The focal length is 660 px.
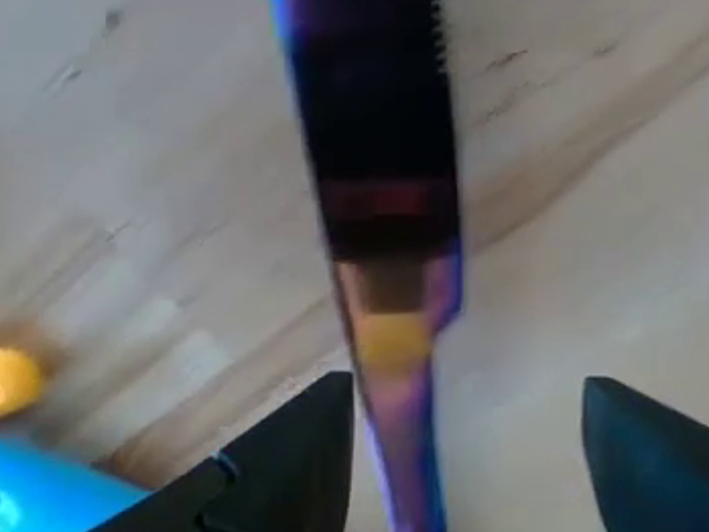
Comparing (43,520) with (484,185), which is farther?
(43,520)

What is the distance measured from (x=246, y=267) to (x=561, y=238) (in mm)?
55

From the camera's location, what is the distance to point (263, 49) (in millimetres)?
102

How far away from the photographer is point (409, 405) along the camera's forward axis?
0.122 m

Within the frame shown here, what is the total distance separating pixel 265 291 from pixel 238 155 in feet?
0.081

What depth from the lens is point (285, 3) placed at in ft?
0.315

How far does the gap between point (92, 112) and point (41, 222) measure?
0.022 meters

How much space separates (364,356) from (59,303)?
2.19 inches

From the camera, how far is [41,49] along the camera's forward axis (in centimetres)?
10.4

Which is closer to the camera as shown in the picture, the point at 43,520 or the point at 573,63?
the point at 573,63

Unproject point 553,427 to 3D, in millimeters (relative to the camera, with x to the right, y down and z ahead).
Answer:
(40, 32, 128)

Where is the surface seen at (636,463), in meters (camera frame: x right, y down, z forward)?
(0.035, 0.025, 0.079)

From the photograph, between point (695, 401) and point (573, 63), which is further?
point (695, 401)

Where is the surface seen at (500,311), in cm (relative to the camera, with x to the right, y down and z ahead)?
(2.7, 0.8, 11.8)

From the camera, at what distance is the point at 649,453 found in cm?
7.6

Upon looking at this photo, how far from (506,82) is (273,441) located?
0.064 meters

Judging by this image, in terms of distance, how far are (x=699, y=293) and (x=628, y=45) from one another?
4.7 cm

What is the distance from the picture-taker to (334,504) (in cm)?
8.9

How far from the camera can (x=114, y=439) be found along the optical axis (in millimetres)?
134

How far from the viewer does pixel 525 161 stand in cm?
10.7

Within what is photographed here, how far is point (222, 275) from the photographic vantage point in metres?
0.118
